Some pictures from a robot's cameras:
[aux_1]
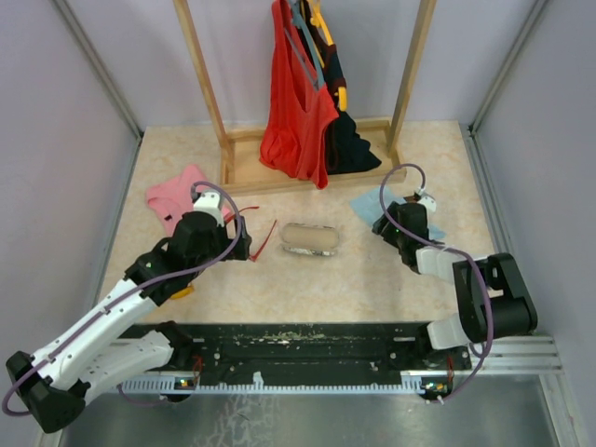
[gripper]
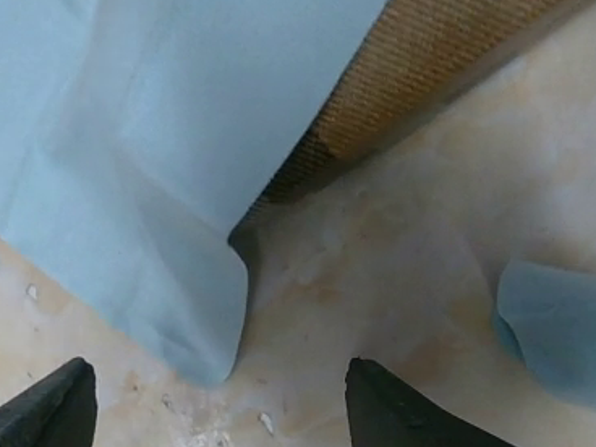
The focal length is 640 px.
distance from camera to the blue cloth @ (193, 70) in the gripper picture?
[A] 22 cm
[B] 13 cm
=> [B] 13 cm
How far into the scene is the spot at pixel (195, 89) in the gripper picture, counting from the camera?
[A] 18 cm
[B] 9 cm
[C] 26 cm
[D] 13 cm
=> [D] 13 cm
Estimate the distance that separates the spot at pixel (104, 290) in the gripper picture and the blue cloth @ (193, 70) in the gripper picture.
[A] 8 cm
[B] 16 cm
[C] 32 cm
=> [A] 8 cm
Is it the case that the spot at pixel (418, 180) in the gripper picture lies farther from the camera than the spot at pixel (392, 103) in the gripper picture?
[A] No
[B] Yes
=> [B] Yes
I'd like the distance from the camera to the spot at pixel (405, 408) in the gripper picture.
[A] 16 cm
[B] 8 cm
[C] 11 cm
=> [C] 11 cm
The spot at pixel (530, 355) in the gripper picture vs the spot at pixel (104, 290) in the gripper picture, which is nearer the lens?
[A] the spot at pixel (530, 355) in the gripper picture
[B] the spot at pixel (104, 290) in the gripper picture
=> [A] the spot at pixel (530, 355) in the gripper picture
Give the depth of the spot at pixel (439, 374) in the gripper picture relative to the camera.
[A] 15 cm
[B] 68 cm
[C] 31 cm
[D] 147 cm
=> [A] 15 cm
